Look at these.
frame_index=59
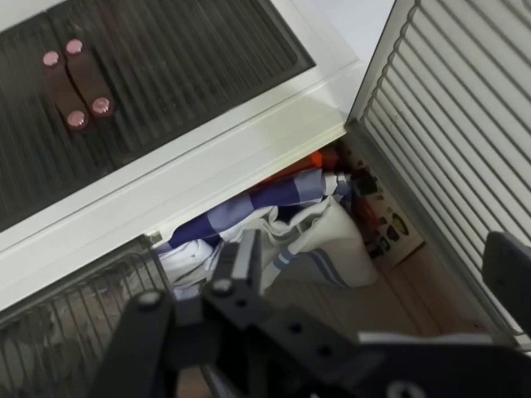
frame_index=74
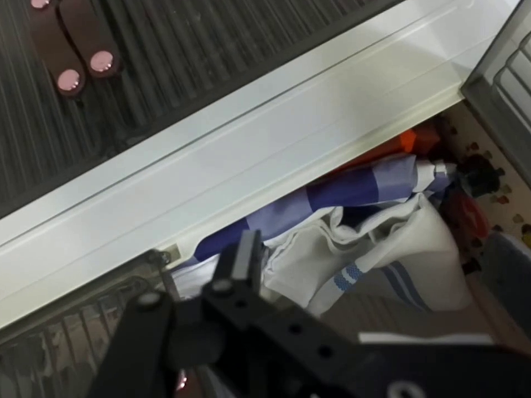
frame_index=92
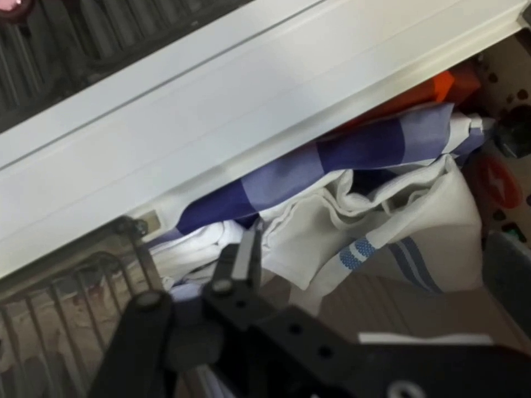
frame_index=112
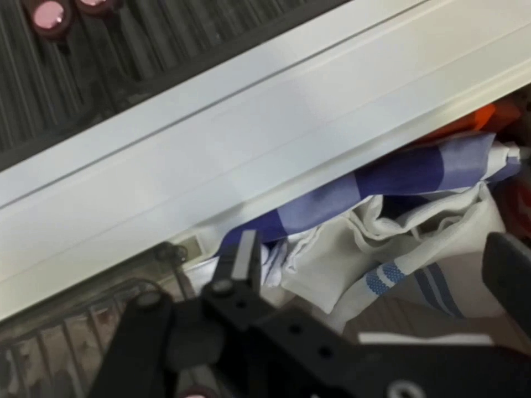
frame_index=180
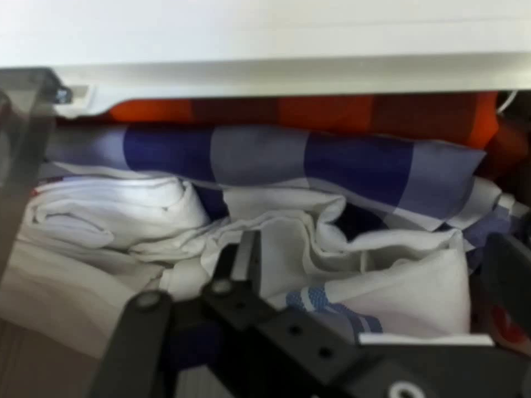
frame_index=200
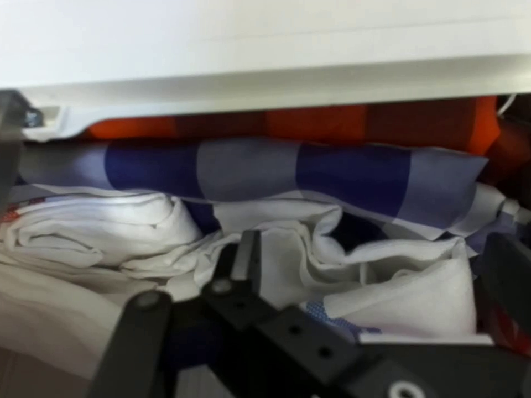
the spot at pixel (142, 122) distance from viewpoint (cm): 18
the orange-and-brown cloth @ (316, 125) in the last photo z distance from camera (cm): 16
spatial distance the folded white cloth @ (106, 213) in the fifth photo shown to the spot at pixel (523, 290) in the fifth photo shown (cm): 21
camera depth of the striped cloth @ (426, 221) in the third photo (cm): 25
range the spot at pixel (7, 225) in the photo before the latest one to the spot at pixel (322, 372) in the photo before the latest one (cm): 10
